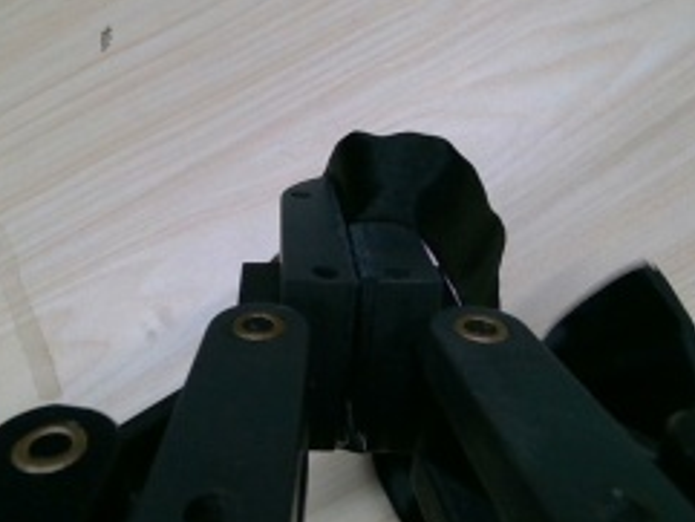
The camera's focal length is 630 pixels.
Q1. Report the depth value at point (67,471). In inches, please. Just the number.
A1. 2.2

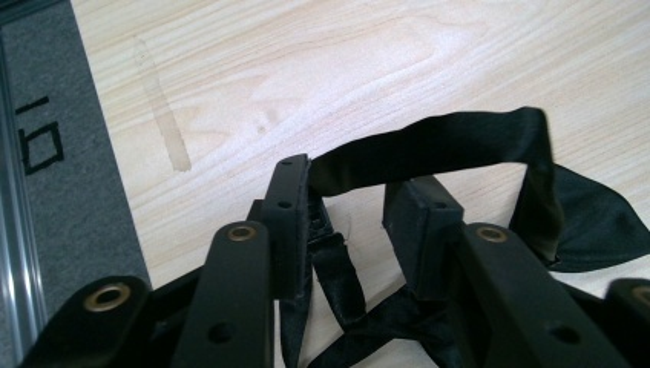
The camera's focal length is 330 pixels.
Q2. Report the depth value at point (267,169). In inches, please. Just the number.
A2. 6.5

